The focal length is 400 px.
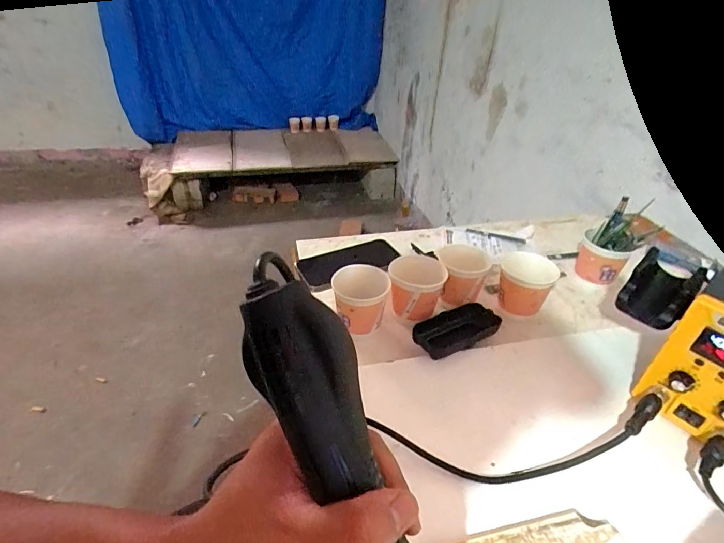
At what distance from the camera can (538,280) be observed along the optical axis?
0.49 m

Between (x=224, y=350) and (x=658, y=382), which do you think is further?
(x=224, y=350)

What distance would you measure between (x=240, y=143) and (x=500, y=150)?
1382 mm

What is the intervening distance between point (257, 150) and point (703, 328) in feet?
6.59

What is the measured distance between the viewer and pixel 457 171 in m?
1.62

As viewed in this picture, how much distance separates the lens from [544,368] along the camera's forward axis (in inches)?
17.67

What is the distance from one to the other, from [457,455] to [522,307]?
224mm

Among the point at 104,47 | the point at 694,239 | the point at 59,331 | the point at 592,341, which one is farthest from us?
the point at 104,47

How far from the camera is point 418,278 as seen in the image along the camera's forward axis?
1.590ft

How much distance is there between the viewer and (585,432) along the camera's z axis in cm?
39.1

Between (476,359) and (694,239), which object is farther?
(694,239)

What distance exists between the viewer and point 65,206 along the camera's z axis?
2.06m

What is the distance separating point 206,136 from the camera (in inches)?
82.62

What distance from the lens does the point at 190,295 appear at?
1.56 metres

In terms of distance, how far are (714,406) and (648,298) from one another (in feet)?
0.36

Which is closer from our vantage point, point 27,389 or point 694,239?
point 694,239

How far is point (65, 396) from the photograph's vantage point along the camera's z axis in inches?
45.56

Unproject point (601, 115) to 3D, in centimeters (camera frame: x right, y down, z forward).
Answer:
(53.6, -35.0, 89.7)

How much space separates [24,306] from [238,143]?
1.18 m

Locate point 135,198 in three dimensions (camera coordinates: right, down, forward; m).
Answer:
(-1.158, -0.374, 2.047)

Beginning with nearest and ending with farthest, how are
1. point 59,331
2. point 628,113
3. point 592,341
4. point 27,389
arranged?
point 592,341 < point 628,113 < point 27,389 < point 59,331

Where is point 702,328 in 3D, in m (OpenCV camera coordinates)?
(0.295, 0.050, 0.348)

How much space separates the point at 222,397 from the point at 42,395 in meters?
0.50
